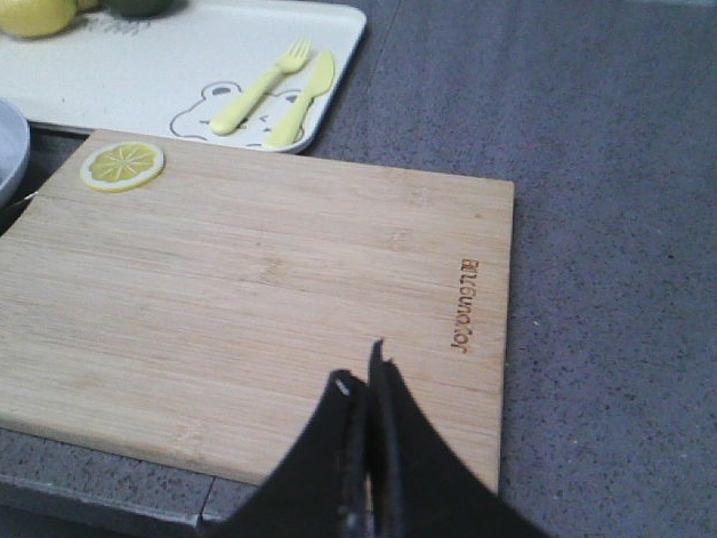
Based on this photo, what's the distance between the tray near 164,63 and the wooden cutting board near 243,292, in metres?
It comes to 0.330 m.
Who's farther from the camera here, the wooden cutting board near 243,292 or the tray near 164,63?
The tray is further.
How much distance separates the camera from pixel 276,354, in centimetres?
It's roughly 30.3 cm from the lens.
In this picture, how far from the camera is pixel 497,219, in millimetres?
Somewhere near 372 mm.
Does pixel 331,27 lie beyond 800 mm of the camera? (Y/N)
N.
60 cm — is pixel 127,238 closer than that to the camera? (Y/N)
Y.
